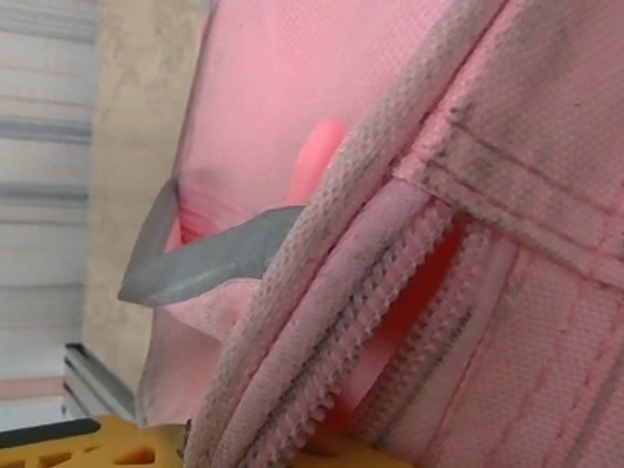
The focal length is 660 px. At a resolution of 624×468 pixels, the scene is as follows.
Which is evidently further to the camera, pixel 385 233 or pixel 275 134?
pixel 275 134

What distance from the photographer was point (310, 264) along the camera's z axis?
6.9 centimetres

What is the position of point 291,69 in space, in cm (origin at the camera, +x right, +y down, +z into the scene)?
(-0.7, -5.7, 22.7)

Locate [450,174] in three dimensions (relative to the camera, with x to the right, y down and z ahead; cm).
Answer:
(1.4, -0.6, 7.0)

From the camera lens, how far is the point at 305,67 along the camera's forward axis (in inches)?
8.65

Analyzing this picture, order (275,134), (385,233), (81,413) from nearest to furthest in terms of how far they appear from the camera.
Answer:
1. (385,233)
2. (275,134)
3. (81,413)

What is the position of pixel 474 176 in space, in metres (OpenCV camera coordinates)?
(0.017, -0.006, 0.072)

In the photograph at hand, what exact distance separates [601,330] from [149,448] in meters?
0.059

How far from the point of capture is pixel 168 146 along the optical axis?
51.0cm

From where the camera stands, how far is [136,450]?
7.9 centimetres

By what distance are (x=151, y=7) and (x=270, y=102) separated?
1.179 ft

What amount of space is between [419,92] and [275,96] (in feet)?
0.563

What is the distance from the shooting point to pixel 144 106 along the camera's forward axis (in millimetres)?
555

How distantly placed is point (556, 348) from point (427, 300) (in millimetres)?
21

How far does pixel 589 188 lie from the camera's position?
83 mm

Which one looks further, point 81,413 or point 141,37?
point 81,413

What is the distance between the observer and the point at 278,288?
6.9 cm

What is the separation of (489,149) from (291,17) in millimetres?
173

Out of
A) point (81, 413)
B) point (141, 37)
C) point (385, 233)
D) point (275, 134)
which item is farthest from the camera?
point (81, 413)

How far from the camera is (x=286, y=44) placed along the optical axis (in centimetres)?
23.1

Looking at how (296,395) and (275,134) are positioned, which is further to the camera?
(275,134)

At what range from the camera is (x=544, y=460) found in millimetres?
89

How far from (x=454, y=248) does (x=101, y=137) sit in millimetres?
634
